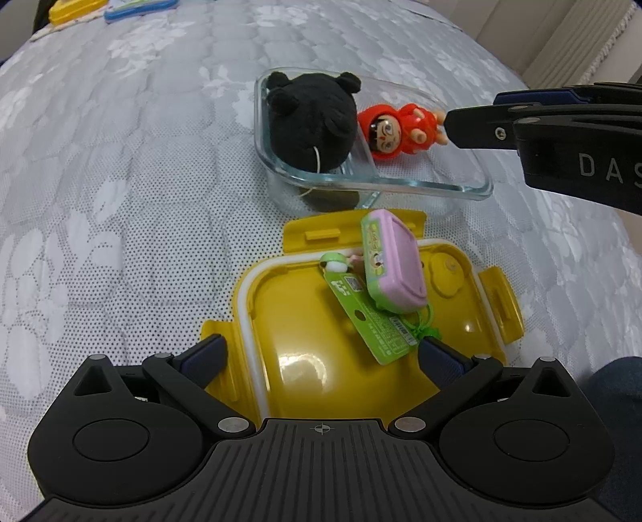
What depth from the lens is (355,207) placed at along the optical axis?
0.207 m

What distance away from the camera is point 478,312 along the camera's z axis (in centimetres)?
20.7

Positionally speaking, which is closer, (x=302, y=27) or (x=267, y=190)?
(x=267, y=190)

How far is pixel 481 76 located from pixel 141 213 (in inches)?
27.88

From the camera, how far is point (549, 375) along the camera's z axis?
7.1 centimetres

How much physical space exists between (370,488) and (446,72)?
0.605 meters

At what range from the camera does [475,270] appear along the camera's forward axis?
8.63 inches

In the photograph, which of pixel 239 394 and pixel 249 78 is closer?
pixel 239 394

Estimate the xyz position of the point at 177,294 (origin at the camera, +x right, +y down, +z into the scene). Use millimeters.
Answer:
(-85, 17, 163)

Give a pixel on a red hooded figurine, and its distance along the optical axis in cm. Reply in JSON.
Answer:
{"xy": [395, 131], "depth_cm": 22.5}

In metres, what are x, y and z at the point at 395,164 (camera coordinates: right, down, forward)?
(0.069, -0.093, 0.265)

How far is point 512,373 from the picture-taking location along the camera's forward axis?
8.0 centimetres

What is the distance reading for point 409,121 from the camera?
0.226m

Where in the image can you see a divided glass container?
[454,187]

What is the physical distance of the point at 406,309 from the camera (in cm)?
16.1

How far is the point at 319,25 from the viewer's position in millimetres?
403

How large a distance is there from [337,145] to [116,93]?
0.253 meters

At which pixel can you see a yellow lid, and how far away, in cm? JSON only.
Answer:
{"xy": [305, 321], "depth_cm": 17.4}

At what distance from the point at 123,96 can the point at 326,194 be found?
0.797ft

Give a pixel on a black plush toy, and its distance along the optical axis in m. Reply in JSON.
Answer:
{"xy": [311, 123], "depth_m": 0.174}

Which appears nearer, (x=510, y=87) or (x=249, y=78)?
(x=249, y=78)
